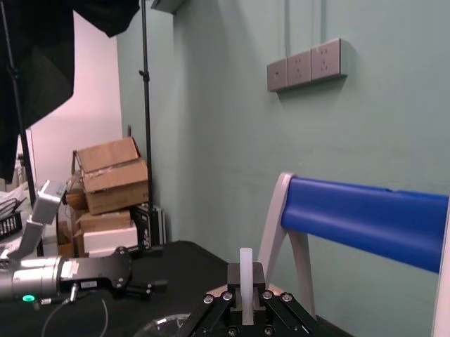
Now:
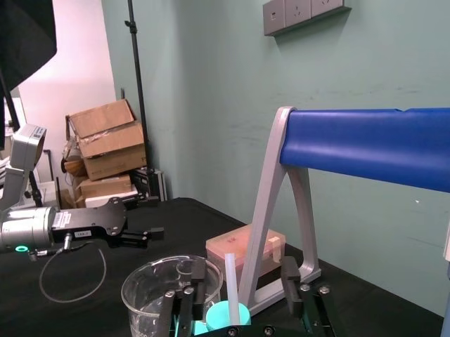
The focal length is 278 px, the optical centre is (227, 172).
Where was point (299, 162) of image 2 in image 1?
[299, 227]
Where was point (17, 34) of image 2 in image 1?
[39, 79]
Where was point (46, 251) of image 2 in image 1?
[50, 300]
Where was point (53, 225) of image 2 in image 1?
[62, 274]
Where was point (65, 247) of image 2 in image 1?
[71, 298]
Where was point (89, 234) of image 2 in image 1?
[95, 284]
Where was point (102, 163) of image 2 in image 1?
[104, 197]
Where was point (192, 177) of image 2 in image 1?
[192, 217]
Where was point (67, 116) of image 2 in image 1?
[75, 151]
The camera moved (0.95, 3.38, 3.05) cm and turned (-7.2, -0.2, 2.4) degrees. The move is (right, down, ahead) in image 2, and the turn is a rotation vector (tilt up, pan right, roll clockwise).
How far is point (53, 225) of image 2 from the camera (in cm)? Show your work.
In image 1: (62, 274)
Lens distortion: small
Without the rotation = (62, 274) rotated by (7.2, 0.2, -2.4) degrees = (73, 242)
Parallax in x = 73 - 53 = 20 px
Pixels from centre = 73 - 227 = -154 px
Depth = (focal length * move right - pixels from centre * move ahead) / parallax = (278 * 0.95 - (-154) * 3.05) / 20 = (264.1 - (-469.7)) / 20 = 733.8 / 20 = 36.7 cm
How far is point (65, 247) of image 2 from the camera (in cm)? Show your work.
In image 1: (71, 298)
Lens distortion: small
Without the rotation = (71, 298) rotated by (7.2, 0.2, -2.4) degrees = (84, 264)
Parallax in x = 84 - 65 = 19 px
Pixels from centre = 84 - 227 = -143 px
Depth = (focal length * move right - pixels from centre * move ahead) / parallax = (278 * 0.95 - (-143) * 3.05) / 19 = (264.1 - (-436.15)) / 19 = 700.25 / 19 = 36.9 cm
